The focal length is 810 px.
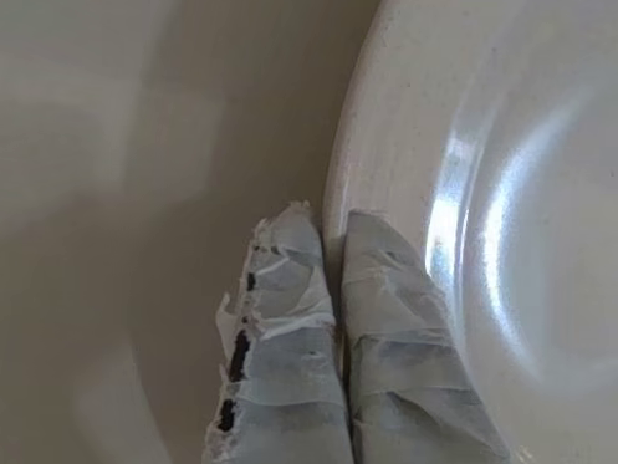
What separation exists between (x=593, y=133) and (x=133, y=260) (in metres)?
0.110

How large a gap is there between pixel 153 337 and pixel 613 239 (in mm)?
113

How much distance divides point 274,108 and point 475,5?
0.050m

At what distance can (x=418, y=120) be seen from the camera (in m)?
0.163

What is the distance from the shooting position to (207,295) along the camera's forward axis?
14.3cm

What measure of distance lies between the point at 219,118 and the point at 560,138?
8.4 cm

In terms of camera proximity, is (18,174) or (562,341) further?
(562,341)

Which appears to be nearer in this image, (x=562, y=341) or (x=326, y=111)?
(x=326, y=111)

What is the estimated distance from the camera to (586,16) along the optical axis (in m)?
0.181

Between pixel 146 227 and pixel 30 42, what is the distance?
0.114 feet

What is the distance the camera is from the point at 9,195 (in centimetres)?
13.0

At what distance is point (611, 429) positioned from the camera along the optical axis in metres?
0.197

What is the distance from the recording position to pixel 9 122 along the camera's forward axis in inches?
5.06

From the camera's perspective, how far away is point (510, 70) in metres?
0.175

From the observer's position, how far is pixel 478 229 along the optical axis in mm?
177

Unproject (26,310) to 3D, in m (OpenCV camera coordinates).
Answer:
(-0.047, 0.013, 0.132)

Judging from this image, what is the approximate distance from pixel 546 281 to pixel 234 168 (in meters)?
0.084

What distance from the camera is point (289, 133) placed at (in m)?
0.145

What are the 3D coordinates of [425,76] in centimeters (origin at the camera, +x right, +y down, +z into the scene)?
(2.3, -3.0, 16.2)

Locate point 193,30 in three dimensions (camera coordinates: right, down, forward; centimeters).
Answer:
(-2.0, -3.4, 13.8)
